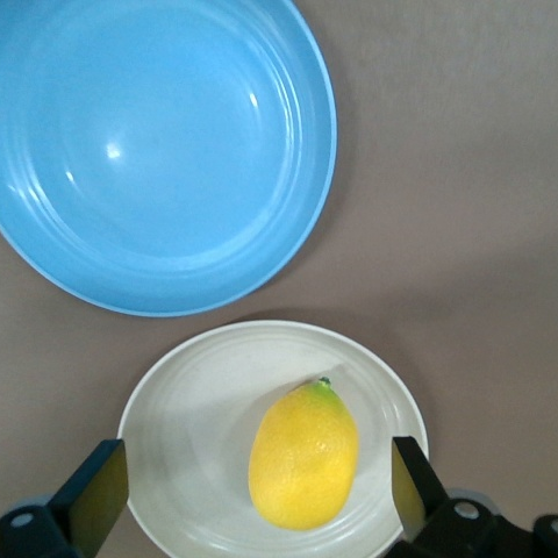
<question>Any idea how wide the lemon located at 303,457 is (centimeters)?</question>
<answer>6.0 cm.</answer>
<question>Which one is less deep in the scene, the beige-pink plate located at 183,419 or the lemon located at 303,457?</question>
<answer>The lemon.</answer>
